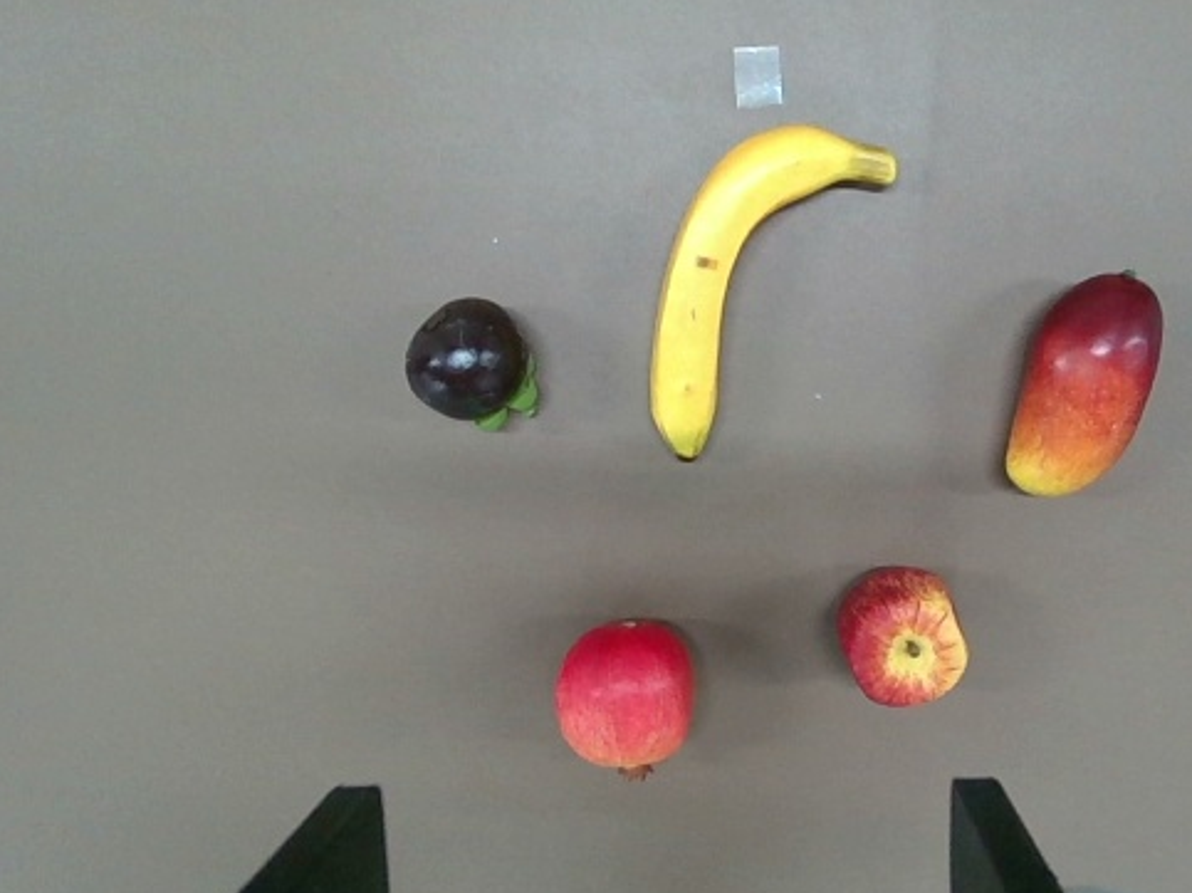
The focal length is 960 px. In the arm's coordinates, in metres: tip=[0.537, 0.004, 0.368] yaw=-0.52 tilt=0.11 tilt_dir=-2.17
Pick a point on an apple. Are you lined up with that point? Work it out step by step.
Apple: at (901, 634)
Going straight down, the gripper lands at: (721, 419)
Error right in the picture ≈ 0.091 m
Error up in the picture ≈ -0.102 m
Picture right, in the arm's axes = (cos(yaw), sin(yaw)) = (cos(-0.52), sin(-0.52)) = (0.868, -0.497)
Picture up, in the arm's axes = (-sin(yaw), cos(yaw)) = (0.497, 0.868)
Move = error right * picture right + error up * picture up = 0.091 * (0.868, -0.497) + (-0.102) * (0.497, 0.868) = (0.028, -0.134) m
Goal = tip + move = (0.537, 0.004) + (0.028, -0.134) = (0.565, -0.130) m
Distance to move = sqrt(0.028^2 + (-0.134)^2) = 0.137 m
Lined up (within 0.02 m)? 0.137 >= 0.02, so no
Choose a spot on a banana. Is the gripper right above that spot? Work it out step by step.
Banana: at (785, 164)
Going straight down, the gripper lands at: (721, 419)
Error right in the picture ≈ 0.036 m
Error up in the picture ≈ 0.134 m
Picture right, in the arm's axes = (cos(yaw), sin(yaw)) = (cos(-0.52), sin(-0.52)) = (0.868, -0.497)
Picture up, in the arm's axes = (-sin(yaw), cos(yaw)) = (0.497, 0.868)
Move = error right * picture right + error up * picture up = 0.036 * (0.868, -0.497) + 0.134 * (0.497, 0.868) = (0.098, 0.098) m
Goal = tip + move = (0.537, 0.004) + (0.098, 0.098) = (0.635, 0.102) m
Distance to move = sqrt(0.098^2 + 0.098^2) = 0.139 m
Lined up (within 0.02 m)? 0.139 >= 0.02, so no
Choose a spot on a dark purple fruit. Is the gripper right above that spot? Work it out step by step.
Dark purple fruit: at (471, 362)
Going straight down, the gripper lands at: (721, 419)
Error right in the picture ≈ -0.121 m
Error up in the picture ≈ 0.042 m
Picture right, in the arm's axes = (cos(yaw), sin(yaw)) = (cos(-0.52), sin(-0.52)) = (0.868, -0.497)
Picture up, in the arm's axes = (-sin(yaw), cos(yaw)) = (0.497, 0.868)
Move = error right * picture right + error up * picture up = -0.121 * (0.868, -0.497) + 0.042 * (0.497, 0.868) = (-0.084, 0.097) m
Goal = tip + move = (0.537, 0.004) + (-0.084, 0.097) = (0.453, 0.101) m
Distance to move = sqrt((-0.084)^2 + 0.097^2) = 0.128 m
Lined up (within 0.02 m)? 0.128 >= 0.02, so no
